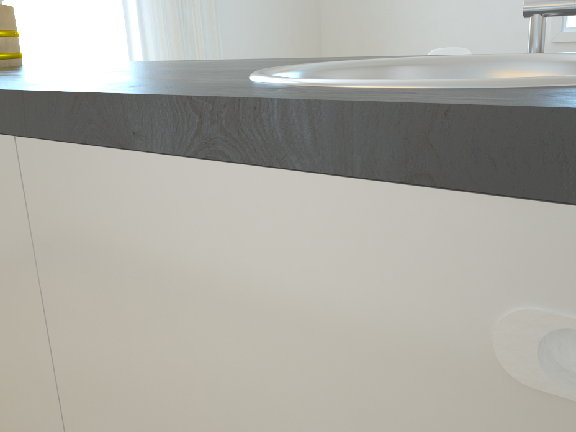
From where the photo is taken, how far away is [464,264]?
0.27 m

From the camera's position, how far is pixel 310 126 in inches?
11.7

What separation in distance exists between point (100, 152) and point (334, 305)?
0.22m

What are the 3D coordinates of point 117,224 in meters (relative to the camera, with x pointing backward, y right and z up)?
(-0.43, -0.13, -0.01)

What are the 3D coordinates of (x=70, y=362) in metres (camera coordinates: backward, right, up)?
(-0.53, -0.21, -0.14)

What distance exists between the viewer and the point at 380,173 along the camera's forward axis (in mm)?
279

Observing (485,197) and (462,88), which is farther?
(462,88)

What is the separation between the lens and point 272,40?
423 cm

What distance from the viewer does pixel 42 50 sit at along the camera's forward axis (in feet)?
9.37

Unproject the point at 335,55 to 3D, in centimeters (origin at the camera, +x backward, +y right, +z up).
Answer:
(-474, 42, 140)

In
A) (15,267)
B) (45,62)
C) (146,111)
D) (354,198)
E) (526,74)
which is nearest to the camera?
(354,198)

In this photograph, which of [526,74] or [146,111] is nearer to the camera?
[146,111]

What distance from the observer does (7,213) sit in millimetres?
530

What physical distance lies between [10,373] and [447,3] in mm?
4149

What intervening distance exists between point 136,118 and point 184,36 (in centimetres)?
320

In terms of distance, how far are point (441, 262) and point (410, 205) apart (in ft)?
0.11

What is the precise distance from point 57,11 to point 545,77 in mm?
3096

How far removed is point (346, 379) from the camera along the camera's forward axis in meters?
0.33

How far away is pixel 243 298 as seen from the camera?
37 centimetres

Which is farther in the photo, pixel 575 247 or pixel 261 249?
pixel 261 249

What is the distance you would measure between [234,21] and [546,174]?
3.91 metres

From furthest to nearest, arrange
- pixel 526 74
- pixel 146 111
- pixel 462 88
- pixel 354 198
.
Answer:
pixel 526 74, pixel 146 111, pixel 462 88, pixel 354 198

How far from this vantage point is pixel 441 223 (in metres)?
0.27
